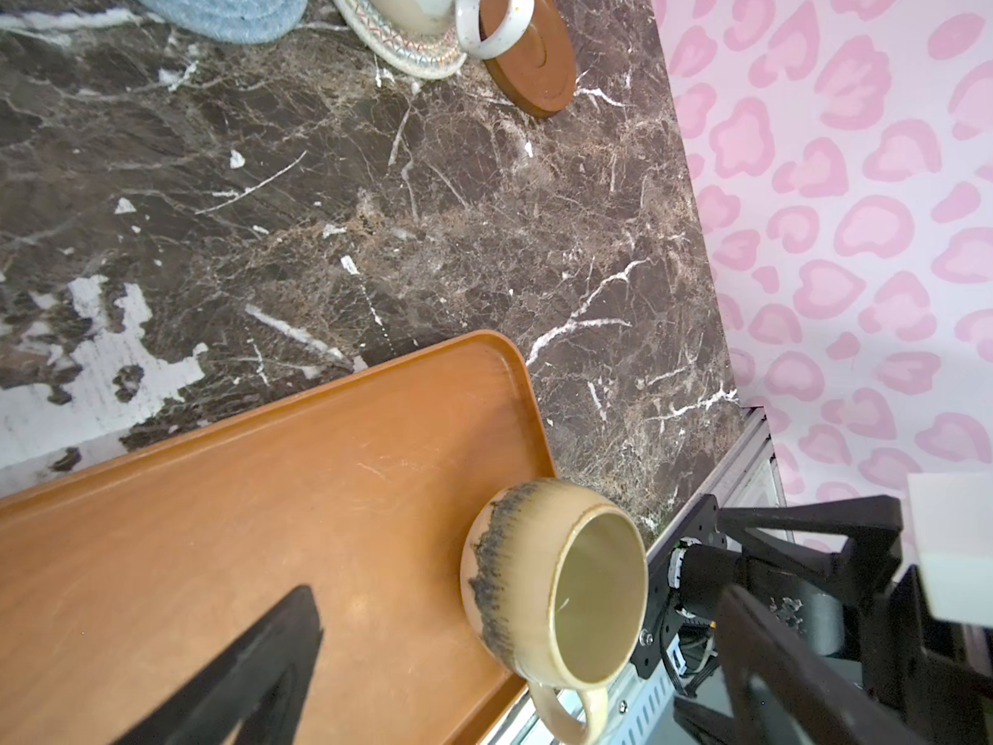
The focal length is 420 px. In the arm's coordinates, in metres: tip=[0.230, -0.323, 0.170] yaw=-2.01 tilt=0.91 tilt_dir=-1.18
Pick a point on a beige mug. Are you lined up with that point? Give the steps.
Beige mug: at (555, 567)
Going straight down, the gripper lands at: (304, 519)
Gap right in the image ≈ 0.087 m
Gap up in the image ≈ -0.019 m
Image right, in the arm's axes = (cos(yaw), sin(yaw)) = (cos(-2.01), sin(-2.01)) = (-0.425, -0.905)
Image up, in the arm's axes = (-sin(yaw), cos(yaw)) = (0.905, -0.425)
Move = gap right * image right + gap up * image up = 0.087 * (-0.425, -0.905) + (-0.019) * (0.905, -0.425) = (-0.054, -0.071) m
Target = tip + move = (0.230, -0.323) + (-0.054, -0.071) = (0.176, -0.394) m
Distance to move = sqrt((-0.054)^2 + (-0.071)^2) = 0.089 m
Lined up (within 0.02 m)? 0.089 >= 0.02, so no
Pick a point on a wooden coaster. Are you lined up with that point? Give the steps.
Wooden coaster: at (535, 71)
Going straight down, the gripper lands at: (304, 519)
Gap right in the image ≈ 0.149 m
Gap up in the image ≈ 0.320 m
Image right, in the arm's axes = (cos(yaw), sin(yaw)) = (cos(-2.01), sin(-2.01)) = (-0.425, -0.905)
Image up, in the arm's axes = (-sin(yaw), cos(yaw)) = (0.905, -0.425)
Move = gap right * image right + gap up * image up = 0.149 * (-0.425, -0.905) + 0.320 * (0.905, -0.425) = (0.226, -0.271) m
Target = tip + move = (0.230, -0.323) + (0.226, -0.271) = (0.456, -0.594) m
Distance to move = sqrt(0.226^2 + (-0.271)^2) = 0.353 m
Lined up (within 0.02 m)? 0.353 >= 0.02, so no
